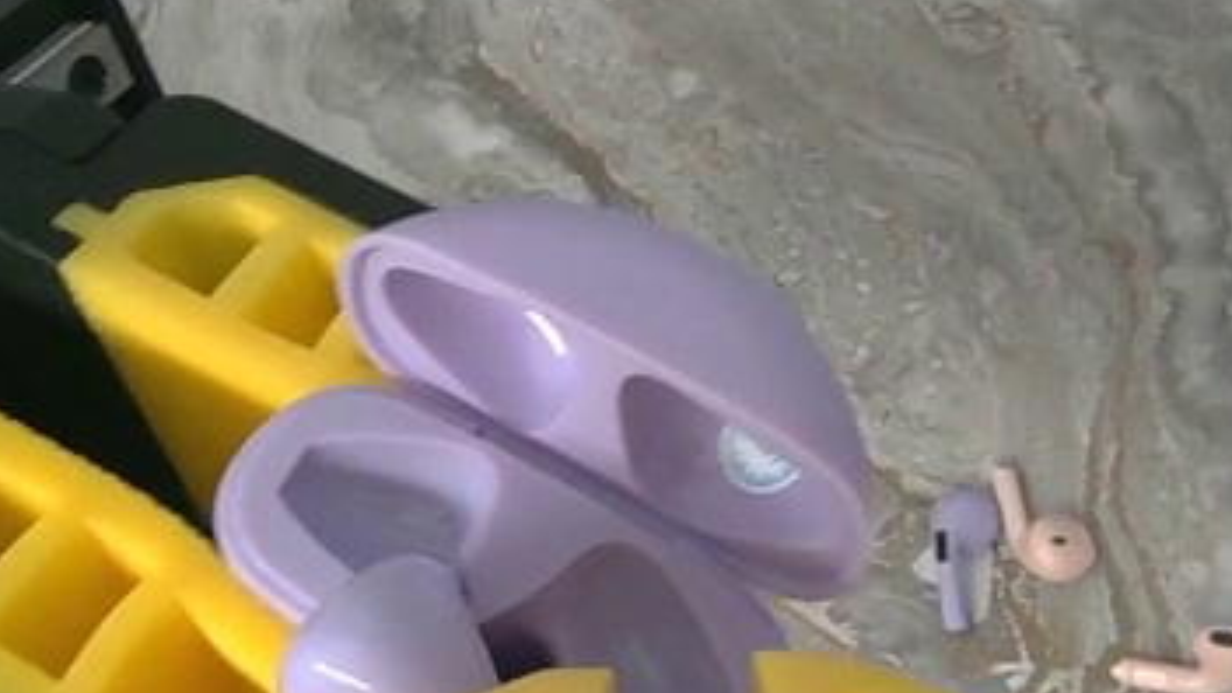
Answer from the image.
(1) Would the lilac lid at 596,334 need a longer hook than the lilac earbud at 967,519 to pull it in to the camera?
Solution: No
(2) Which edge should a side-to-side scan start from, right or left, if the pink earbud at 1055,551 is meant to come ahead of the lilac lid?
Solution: Right
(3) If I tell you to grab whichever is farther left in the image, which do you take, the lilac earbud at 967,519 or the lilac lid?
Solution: The lilac lid
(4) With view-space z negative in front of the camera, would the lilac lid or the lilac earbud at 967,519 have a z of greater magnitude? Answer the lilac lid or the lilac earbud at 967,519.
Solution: The lilac earbud
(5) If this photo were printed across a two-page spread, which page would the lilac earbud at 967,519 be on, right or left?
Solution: Right
